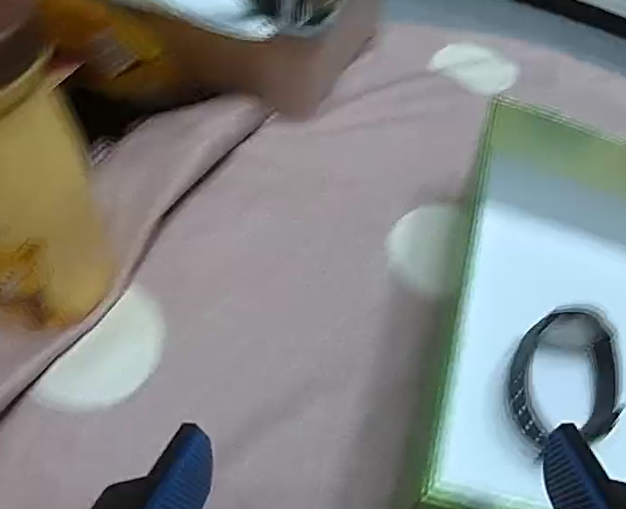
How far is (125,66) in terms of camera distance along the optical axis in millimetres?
286

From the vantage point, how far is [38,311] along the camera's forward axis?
226mm

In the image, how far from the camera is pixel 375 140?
34.7 cm

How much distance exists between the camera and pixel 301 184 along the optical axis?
31.5 centimetres

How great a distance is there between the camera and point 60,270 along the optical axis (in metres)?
0.220

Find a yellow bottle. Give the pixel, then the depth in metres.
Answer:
(17, 192), 0.187 metres

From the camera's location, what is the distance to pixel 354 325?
0.255 metres

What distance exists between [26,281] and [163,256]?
7.7 cm

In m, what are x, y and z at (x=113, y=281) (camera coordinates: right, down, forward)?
(-0.098, 0.012, 0.258)

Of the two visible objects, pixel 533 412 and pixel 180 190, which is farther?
pixel 180 190

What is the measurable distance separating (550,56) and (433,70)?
130 mm

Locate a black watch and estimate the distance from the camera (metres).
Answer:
(565,368), 0.245 metres

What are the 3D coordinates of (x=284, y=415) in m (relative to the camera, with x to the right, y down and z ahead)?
(-0.013, 0.067, 0.224)

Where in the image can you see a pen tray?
(322, 13)

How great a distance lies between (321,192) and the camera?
12.25 inches

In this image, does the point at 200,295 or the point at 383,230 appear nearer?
the point at 200,295

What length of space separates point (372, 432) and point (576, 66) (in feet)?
1.289

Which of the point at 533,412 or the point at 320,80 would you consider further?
the point at 320,80

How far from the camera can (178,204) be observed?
0.971 ft

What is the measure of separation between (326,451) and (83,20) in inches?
9.41
